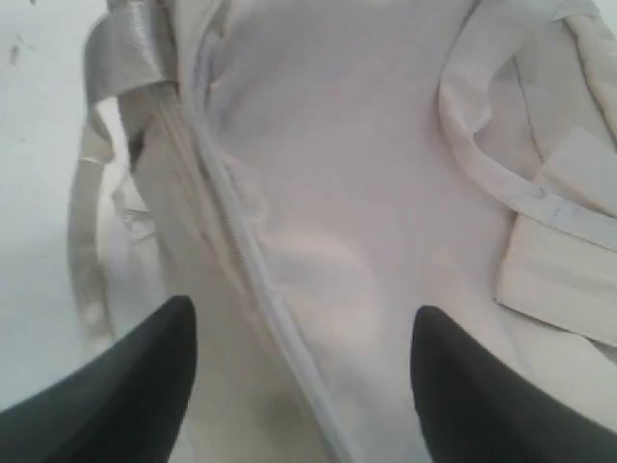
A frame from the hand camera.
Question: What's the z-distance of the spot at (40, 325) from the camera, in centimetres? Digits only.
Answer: 30.7

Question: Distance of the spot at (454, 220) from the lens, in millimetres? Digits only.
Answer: 294

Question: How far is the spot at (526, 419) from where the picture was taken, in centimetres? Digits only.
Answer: 7.2

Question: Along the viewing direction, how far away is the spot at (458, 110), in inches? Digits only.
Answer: 11.5

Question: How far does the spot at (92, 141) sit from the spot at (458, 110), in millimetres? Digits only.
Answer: 254

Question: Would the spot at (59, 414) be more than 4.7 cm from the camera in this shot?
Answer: yes

